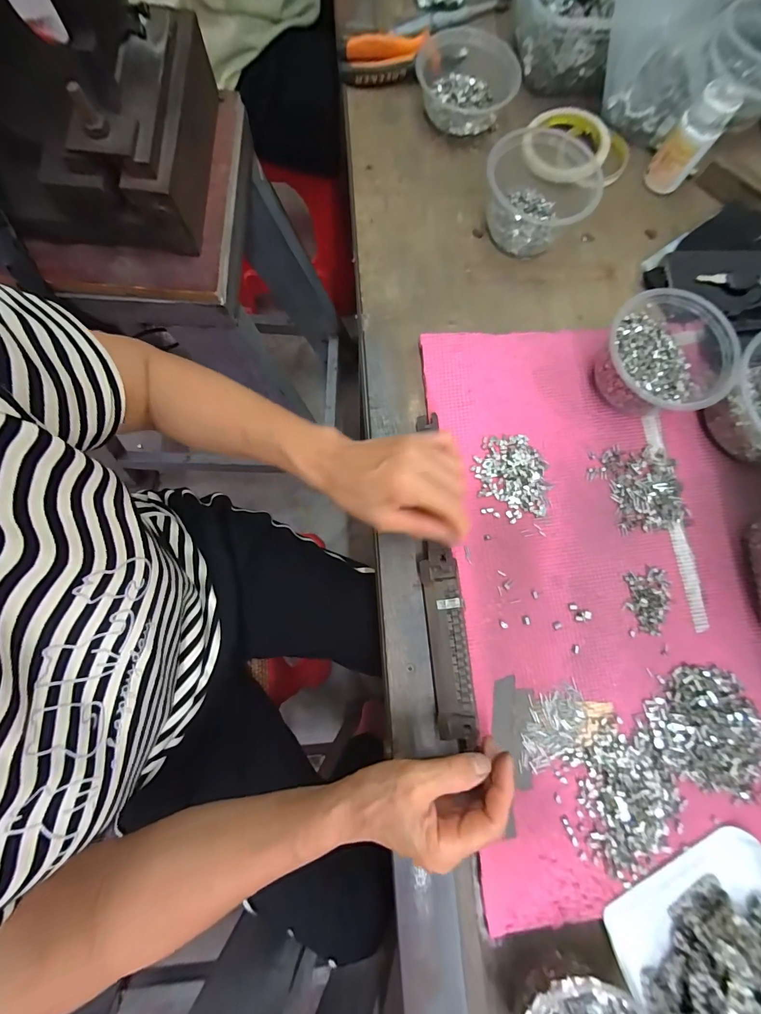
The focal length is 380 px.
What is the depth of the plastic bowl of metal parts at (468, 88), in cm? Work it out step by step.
Opposite edges: (468, 25), (468, 137)
Real size ~ 12.5 cm
Size in the image = 137 - 25 = 112 px
Depth = focal length * real size / size in the image = 380 * 12.5 / 112 = 42.4 cm
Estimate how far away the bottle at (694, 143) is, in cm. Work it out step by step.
Opposite edges: (732, 83), (651, 192)
Real size ~ 14.5 cm
Size in the image = sqrt((732 - 651)**2 + (192 - 83)**2) = 136 px
Depth = focal length * real size / size in the image = 380 * 14.5 / 136 = 40.5 cm
